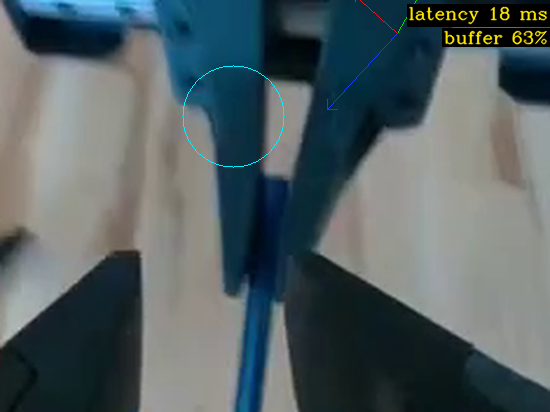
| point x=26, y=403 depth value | 6.2 cm |
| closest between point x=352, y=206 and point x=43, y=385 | point x=43, y=385 |
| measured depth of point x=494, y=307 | 33.6 cm |
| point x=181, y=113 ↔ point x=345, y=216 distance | 8.2 cm |
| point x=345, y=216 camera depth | 33.1 cm |
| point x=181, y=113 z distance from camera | 32.6 cm |
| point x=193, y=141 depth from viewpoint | 32.2 cm |
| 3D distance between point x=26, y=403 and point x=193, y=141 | 26.4 cm |
